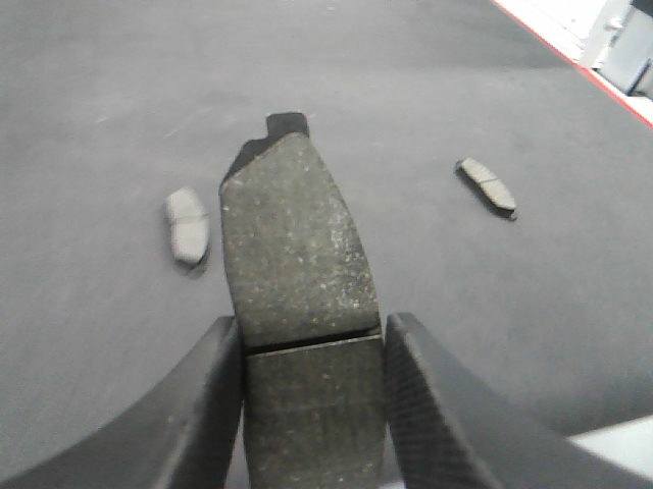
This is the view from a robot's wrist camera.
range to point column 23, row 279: 44 centimeters
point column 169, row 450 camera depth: 7 centimeters
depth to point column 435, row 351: 10 centimeters
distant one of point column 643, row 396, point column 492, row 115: point column 492, row 115
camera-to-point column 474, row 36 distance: 105 centimeters
